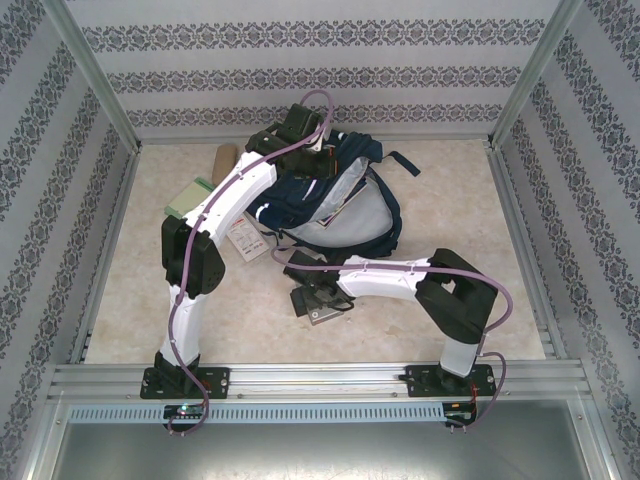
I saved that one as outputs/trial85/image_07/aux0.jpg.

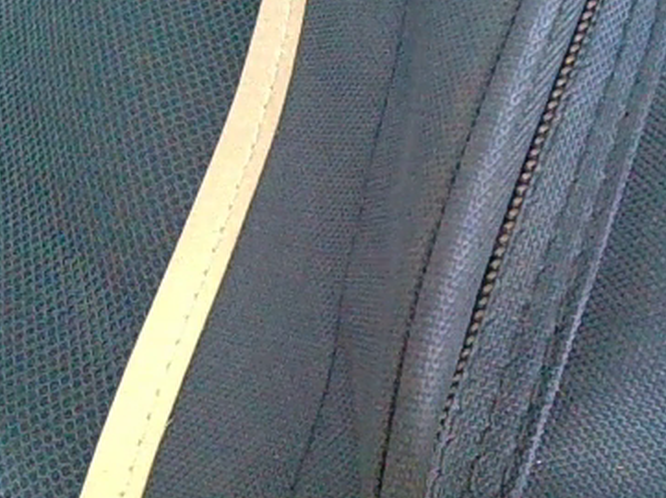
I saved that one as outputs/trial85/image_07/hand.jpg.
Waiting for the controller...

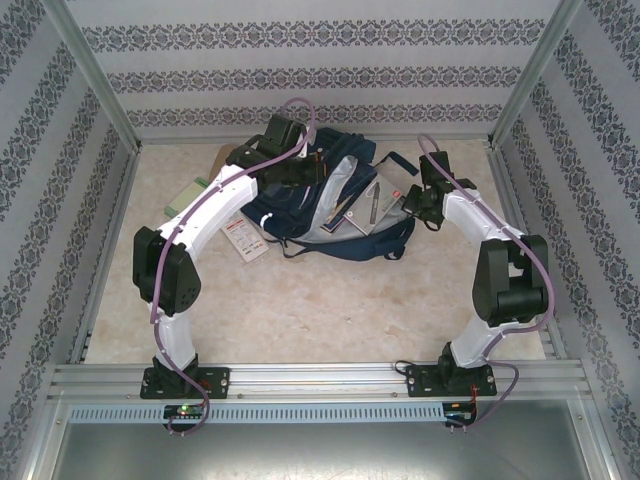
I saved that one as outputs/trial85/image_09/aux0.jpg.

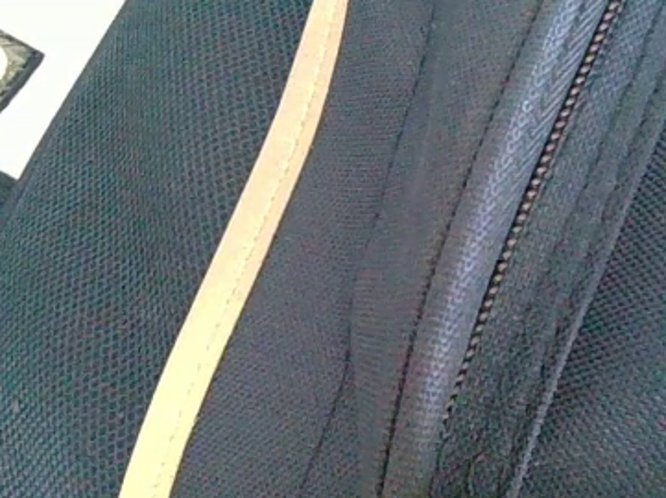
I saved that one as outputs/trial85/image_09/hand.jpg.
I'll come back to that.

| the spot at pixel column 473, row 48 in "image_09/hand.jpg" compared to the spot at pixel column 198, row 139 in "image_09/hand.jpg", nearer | The spot at pixel column 473, row 48 in "image_09/hand.jpg". |
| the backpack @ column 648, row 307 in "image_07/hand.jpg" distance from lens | 8.9 centimetres. |
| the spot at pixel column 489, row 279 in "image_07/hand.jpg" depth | 7.5 centimetres. |
